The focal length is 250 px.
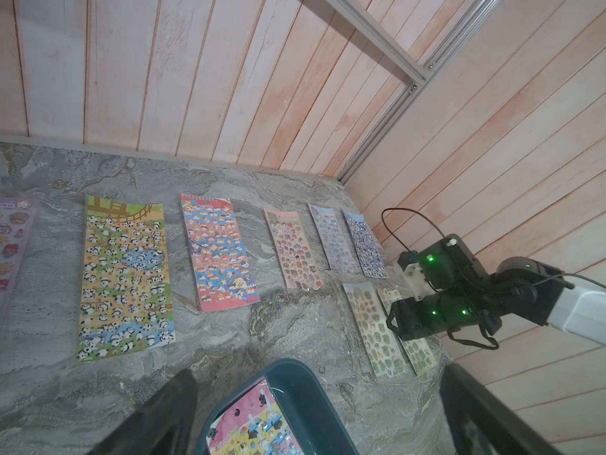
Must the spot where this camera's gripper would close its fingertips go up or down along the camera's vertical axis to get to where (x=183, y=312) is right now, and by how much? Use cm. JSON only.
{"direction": "down", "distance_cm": 6.0}

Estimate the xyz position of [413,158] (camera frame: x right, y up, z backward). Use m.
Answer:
(0.334, 0.194, -0.750)

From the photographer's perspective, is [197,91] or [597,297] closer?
[597,297]

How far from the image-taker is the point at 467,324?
13.64 inches

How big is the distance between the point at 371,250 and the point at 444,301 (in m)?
0.357

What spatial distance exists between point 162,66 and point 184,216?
0.230 metres

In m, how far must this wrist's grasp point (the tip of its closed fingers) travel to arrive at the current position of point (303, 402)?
0.319

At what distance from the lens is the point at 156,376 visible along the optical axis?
1.025 feet

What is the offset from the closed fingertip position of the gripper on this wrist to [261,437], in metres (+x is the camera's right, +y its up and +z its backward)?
(-0.057, -0.193, -0.223)

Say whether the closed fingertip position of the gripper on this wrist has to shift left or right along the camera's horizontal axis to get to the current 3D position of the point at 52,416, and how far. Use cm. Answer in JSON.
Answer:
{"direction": "left", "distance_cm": 24.4}

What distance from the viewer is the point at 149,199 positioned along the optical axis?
1.468ft

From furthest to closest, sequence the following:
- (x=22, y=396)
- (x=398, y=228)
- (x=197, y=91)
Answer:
(x=398, y=228) > (x=197, y=91) > (x=22, y=396)

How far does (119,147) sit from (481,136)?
813 mm

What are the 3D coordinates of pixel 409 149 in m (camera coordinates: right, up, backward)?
(0.324, 0.219, -0.758)

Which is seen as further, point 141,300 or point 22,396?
point 141,300

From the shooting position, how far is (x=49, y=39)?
14.05 inches

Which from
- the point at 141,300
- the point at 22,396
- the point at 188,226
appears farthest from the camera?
the point at 188,226

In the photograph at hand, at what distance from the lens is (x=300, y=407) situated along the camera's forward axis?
0.358m

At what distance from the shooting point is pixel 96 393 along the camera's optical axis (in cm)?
27.8

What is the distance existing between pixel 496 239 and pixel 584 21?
0.451 metres

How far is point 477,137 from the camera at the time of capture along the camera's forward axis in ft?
2.085

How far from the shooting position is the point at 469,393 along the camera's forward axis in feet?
0.240

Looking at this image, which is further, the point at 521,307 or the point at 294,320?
the point at 294,320

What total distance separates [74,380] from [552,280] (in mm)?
539

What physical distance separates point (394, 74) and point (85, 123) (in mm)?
681

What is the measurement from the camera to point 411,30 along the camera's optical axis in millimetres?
592

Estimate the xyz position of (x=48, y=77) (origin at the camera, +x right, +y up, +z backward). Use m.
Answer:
(-0.352, 0.196, -0.382)
